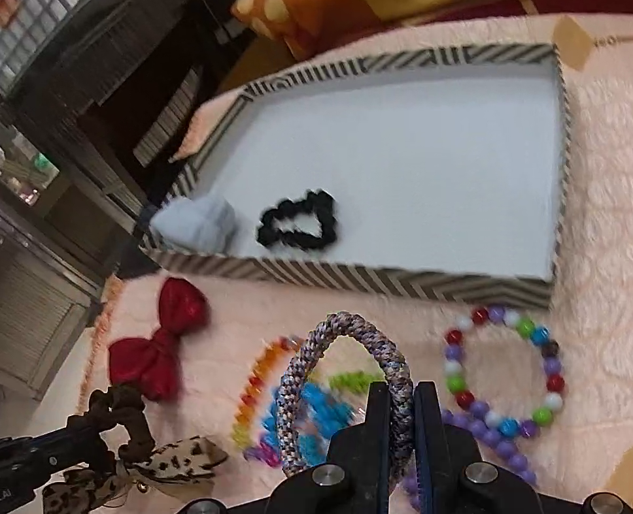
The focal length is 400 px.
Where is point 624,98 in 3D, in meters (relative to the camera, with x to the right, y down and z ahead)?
(0.234, -0.135, 0.234)

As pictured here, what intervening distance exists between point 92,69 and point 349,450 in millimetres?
1062

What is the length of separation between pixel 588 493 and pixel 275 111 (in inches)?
17.11

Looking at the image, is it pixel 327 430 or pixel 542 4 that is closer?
pixel 327 430

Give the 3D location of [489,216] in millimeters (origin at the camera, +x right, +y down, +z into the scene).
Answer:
(105, -26, 231)

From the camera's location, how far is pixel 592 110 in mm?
242

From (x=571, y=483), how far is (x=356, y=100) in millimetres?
351

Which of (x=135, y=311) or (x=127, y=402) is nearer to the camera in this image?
(x=127, y=402)

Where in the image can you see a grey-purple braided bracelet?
(317, 352)

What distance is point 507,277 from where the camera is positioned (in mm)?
167

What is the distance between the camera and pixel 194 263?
308mm

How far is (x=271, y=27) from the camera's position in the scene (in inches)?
16.09

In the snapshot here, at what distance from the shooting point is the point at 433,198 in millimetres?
258

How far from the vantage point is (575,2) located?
0.924 ft

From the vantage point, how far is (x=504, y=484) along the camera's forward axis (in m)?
0.062

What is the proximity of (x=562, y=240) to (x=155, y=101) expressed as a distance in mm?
584

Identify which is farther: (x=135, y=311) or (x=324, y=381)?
(x=135, y=311)

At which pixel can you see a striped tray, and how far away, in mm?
(563, 142), 201 mm

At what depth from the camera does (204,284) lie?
32.1cm

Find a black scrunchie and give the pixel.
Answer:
[296,220]
